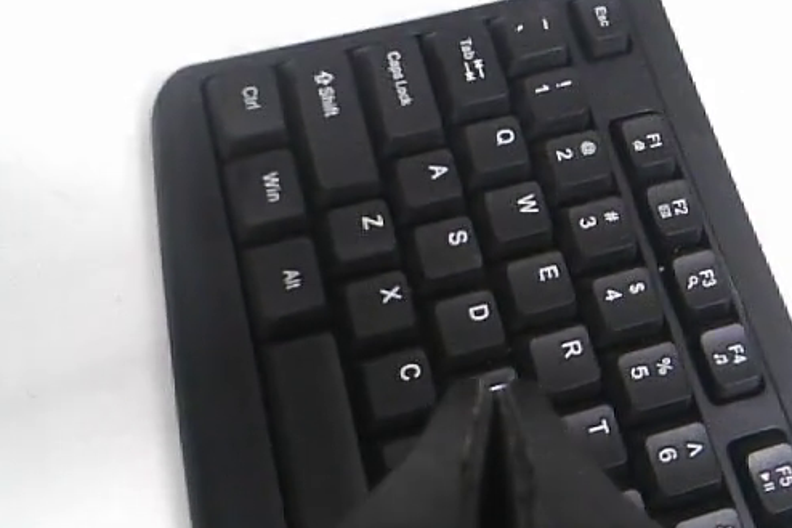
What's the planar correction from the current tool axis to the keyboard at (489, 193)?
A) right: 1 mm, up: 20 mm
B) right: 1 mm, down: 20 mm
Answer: A)
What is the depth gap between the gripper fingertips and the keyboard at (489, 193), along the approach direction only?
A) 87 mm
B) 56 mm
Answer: A)
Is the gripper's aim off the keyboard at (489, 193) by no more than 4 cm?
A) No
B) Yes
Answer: B)
